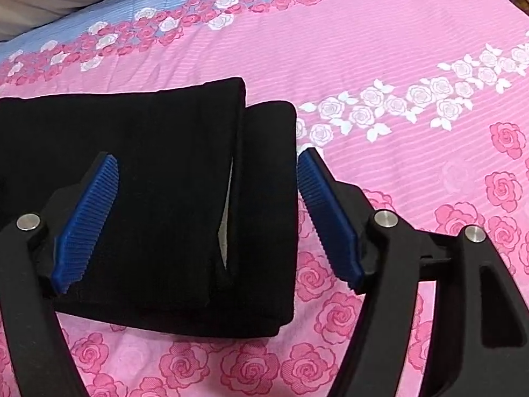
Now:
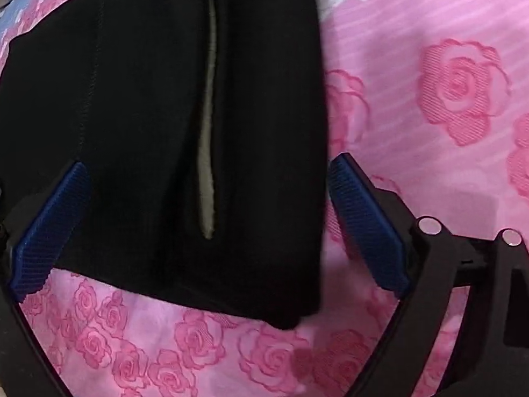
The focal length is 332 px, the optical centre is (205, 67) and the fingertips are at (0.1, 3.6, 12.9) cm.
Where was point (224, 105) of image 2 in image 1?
[238, 212]
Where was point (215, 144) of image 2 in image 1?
[232, 234]
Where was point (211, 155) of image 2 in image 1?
[227, 237]
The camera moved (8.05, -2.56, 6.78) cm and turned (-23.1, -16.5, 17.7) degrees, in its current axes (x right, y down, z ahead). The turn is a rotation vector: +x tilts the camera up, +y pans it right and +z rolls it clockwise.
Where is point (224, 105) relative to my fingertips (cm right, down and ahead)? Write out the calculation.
In image 1: (238, 212)
Lens distortion: noticeable, but triangulation still works here
Corrected for the turn = (238, 212) rotated by (23.1, 16.5, -17.7) degrees = (357, 45)
Disparity in x = 357 - 224 = 133 px
Pixels from centre = 357 - 205 = 152 px
Depth = (focal length × move right - pixels from centre × move ahead) / disparity = (332 × 8.05 - 152 × 6.78) / 133 = (2672.6 - 1030.56) / 133 = 1642.04 / 133 = 12.3 cm
Right of the camera = (x - centre x) × depth / focal length = (224 - 205) × 12.3 / 332 = 0.7 cm
Down from the camera = (y - centre y) × depth / focal length = (105 - 67) × 12.3 / 332 = 1.4 cm
Offset = (right, down, depth) - fingertips = (0.7, 1.4, 12.3) - (0.1, 3.6, 12.9) = (0.6, -2.2, -0.6) cm
If I closed now, would that point be between the fingertips? no
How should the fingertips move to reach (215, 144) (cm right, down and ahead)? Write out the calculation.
In image 1: (232, 234)
Lens distortion: noticeable, but triangulation still works here
Corrected for the turn = (232, 234) rotated by (23.1, 16.5, -17.7) degrees = (354, 66)
Disparity in x = 354 - 215 = 139 px
Pixels from centre = 354 - 205 = 149 px
Depth = (focal length × move right - pixels from centre × move ahead) / disparity = (332 × 8.05 - 149 × 6.78) / 139 = (2672.6 - 1010.22) / 139 = 1662.38 / 139 = 12.0 cm
Right of the camera = (x - centre x) × depth / focal length = (215 - 205) × 12.0 / 332 = 0.4 cm
Down from the camera = (y - centre y) × depth / focal length = (144 - 67) × 12.0 / 332 = 2.8 cm
Offset = (right, down, depth) - fingertips = (0.4, 2.8, 12.0) - (0.1, 3.6, 12.9) = (0.3, -0.8, -0.9) cm
If I closed now, would that point be between the fingertips? maybe
